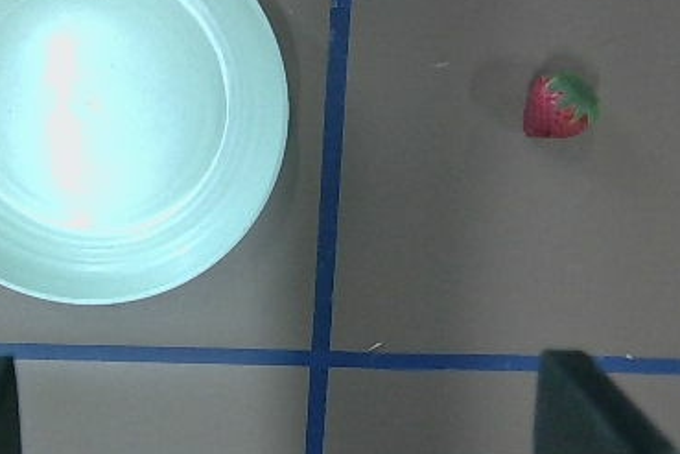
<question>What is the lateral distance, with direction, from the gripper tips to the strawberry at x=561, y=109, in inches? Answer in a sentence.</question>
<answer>The side-to-side move that centers the gripper on the strawberry at x=561, y=109 is 5.6 inches to the right.</answer>
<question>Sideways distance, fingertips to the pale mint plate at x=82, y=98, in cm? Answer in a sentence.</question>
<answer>The lateral offset of the pale mint plate at x=82, y=98 from the gripper fingertips is 8.3 centimetres to the left.</answer>
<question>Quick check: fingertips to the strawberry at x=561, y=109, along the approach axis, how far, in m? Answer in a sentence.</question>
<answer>The fingertips would draw level with the strawberry at x=561, y=109 after a forward move of 0.249 metres.</answer>
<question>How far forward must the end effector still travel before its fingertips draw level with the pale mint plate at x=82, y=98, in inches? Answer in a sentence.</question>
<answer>Along the tool axis, the pale mint plate at x=82, y=98 sits beyond the tool tip by 10.8 inches.</answer>
